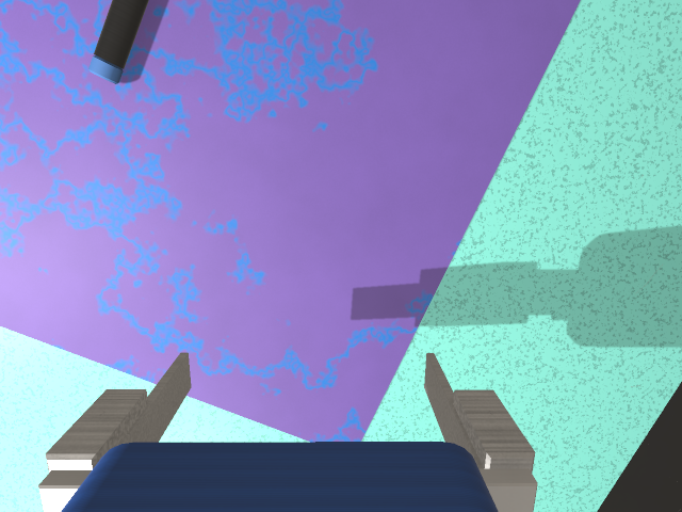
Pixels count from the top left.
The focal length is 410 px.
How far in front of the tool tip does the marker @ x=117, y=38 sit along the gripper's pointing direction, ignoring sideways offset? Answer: approximately 6.0 centimetres
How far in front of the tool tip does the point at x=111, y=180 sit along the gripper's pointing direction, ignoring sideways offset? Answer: approximately 7.0 centimetres
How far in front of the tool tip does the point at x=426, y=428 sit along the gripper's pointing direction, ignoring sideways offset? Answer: approximately 6.4 centimetres
